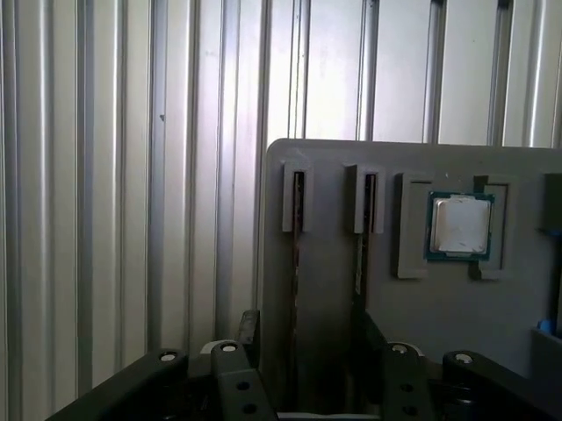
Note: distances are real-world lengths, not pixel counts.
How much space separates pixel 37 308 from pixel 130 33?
0.166 metres

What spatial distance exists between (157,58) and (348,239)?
0.484ft

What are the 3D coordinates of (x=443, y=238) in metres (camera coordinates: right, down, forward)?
(0.087, 0.013, 0.185)

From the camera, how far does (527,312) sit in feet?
0.664

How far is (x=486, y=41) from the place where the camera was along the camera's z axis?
19.8 cm

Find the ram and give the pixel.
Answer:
(296, 254)

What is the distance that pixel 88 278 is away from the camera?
0.199 m

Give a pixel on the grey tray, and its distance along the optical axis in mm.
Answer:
(457, 317), 201 mm

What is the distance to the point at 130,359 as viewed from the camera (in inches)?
7.99

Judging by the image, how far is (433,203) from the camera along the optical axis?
0.185 metres

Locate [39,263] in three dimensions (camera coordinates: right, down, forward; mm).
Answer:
(-139, 28, 198)

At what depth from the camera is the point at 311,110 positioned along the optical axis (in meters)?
0.197

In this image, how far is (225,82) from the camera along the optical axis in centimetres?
19.5

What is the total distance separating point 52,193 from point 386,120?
0.195 m

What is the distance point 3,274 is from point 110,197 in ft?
0.252

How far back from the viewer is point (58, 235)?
0.646ft
